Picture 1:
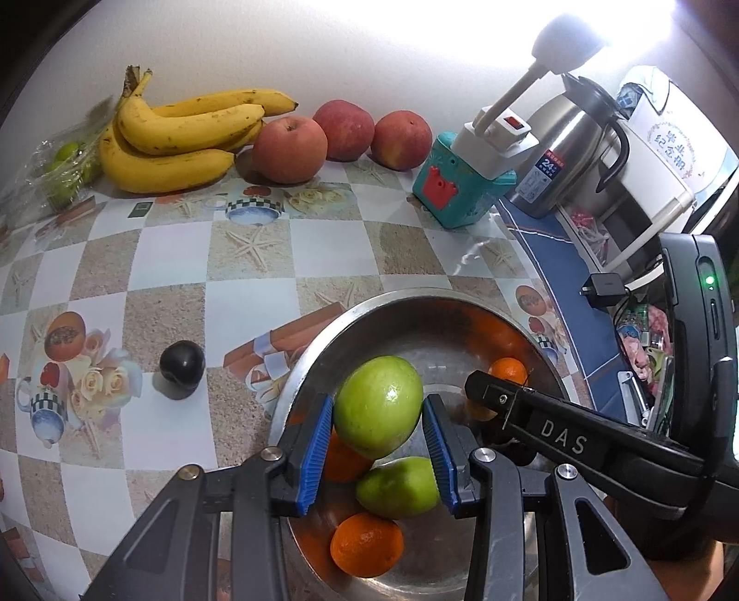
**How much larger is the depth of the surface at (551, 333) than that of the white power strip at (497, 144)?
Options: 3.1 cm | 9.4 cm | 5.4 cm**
9.4 cm

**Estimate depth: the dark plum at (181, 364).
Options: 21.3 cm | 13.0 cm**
13.0 cm

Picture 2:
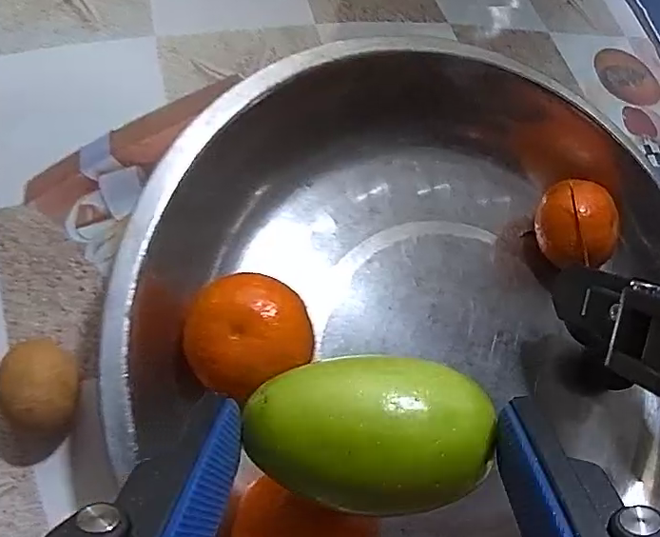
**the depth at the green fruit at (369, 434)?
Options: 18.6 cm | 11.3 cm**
11.3 cm

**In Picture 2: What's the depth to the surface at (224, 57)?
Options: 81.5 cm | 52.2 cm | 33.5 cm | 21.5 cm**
21.5 cm

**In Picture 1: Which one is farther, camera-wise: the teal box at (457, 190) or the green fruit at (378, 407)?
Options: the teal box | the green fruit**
the teal box

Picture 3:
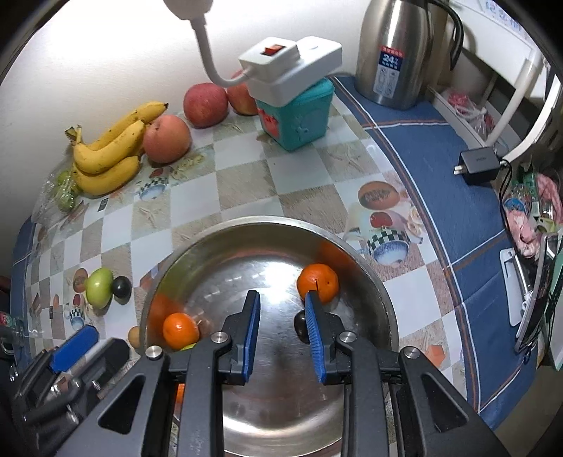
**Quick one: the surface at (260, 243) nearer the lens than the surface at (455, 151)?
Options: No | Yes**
Yes

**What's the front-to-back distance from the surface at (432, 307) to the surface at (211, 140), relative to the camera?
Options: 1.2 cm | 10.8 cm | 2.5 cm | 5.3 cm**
10.8 cm

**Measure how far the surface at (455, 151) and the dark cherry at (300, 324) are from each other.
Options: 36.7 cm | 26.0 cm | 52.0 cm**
36.7 cm

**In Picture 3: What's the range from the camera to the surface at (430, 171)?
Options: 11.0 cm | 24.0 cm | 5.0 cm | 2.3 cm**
24.0 cm

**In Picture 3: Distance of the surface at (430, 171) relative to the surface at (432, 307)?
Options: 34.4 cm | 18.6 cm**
18.6 cm

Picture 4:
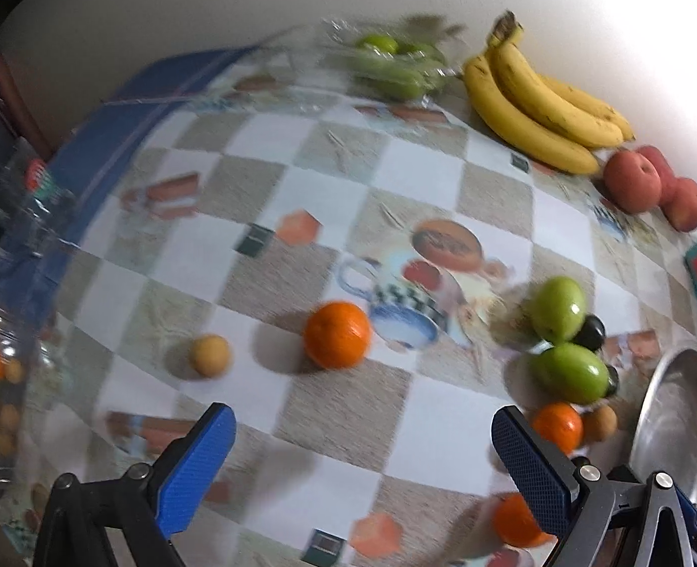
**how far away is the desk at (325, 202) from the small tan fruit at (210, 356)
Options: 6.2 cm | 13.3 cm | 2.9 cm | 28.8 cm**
13.3 cm

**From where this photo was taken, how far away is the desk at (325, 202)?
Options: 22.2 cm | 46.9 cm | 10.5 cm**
22.2 cm

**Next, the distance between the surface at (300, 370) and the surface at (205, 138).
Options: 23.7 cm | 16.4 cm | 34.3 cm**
23.7 cm

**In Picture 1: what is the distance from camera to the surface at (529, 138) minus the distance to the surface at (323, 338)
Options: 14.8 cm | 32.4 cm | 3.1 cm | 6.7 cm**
6.7 cm

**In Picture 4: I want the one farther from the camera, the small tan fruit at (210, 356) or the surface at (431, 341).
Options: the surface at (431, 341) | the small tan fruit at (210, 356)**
the surface at (431, 341)

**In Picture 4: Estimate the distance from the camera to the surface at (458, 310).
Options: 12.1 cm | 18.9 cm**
18.9 cm

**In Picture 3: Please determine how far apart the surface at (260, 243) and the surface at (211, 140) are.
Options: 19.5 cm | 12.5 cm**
19.5 cm

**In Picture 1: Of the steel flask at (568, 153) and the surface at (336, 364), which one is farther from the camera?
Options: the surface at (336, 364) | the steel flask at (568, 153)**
the steel flask at (568, 153)

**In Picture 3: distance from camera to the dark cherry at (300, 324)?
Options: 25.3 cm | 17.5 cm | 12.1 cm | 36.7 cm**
17.5 cm

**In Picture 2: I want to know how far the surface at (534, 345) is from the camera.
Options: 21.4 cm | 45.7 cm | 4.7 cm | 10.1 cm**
21.4 cm

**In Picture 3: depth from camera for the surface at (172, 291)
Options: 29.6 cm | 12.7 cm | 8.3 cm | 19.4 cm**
19.4 cm

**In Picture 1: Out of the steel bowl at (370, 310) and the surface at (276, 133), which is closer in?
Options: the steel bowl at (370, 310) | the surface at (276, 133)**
the steel bowl at (370, 310)

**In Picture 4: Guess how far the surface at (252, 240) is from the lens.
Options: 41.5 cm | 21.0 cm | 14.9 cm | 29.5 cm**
21.0 cm

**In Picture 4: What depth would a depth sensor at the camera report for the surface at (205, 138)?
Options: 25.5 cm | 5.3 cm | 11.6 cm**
25.5 cm

